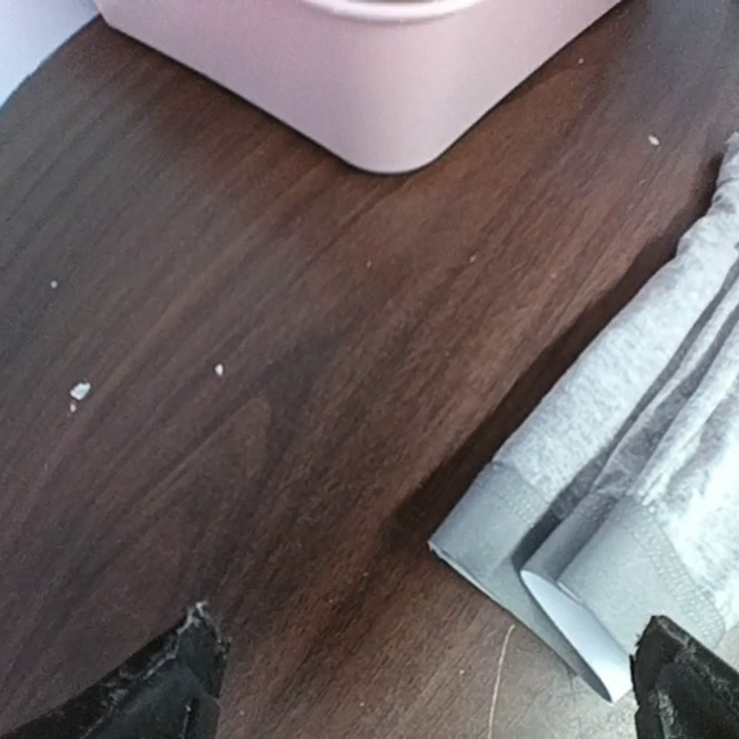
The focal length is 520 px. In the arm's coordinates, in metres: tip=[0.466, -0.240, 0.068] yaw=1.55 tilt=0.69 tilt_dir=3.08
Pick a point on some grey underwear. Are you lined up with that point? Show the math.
Grey underwear: at (715, 416)
Spot straight below the gripper: (418, 608)
Offset right in the image: about 0.088 m
Offset up in the image: about 0.055 m
Image right, in the arm's axes = (cos(yaw), sin(yaw)) = (cos(1.55), sin(1.55)) = (0.021, 1.000)
Image up, in the arm's axes = (-sin(yaw), cos(yaw)) = (-1.000, 0.021)
Move = offset right * image right + offset up * image up = 0.088 * (0.021, 1.000) + 0.055 * (-1.000, 0.021) = (-0.053, 0.089) m
Goal = tip + move = (0.466, -0.240) + (-0.053, 0.089) = (0.413, -0.151) m
Distance to move = sqrt((-0.053)^2 + 0.089^2) = 0.104 m
Lined up (within 0.02 m)? 0.104 >= 0.02, so no
